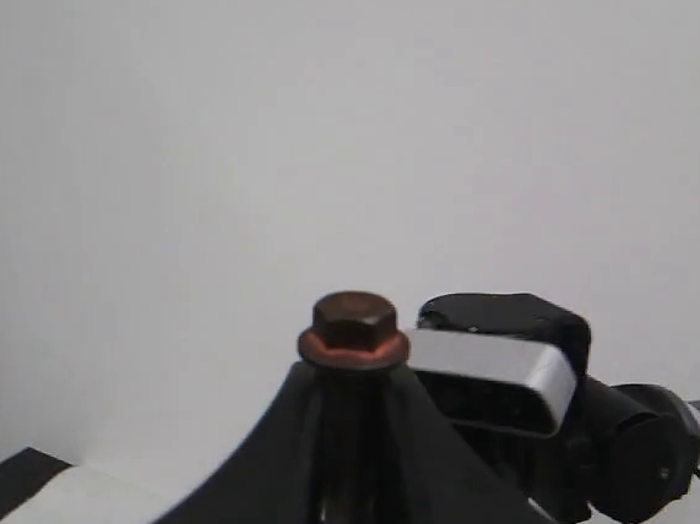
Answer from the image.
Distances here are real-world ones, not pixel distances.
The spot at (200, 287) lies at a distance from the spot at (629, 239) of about 38.7 cm.
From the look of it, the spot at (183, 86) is 54.1 cm from the camera.
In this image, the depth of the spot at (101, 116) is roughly 56.3 cm.
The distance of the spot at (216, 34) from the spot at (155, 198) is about 16.3 cm.
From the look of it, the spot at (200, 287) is 58.8 cm from the camera.
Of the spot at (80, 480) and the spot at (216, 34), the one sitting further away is the spot at (80, 480).
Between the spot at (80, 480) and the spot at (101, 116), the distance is 38.8 cm.
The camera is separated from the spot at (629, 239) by 50.8 cm.
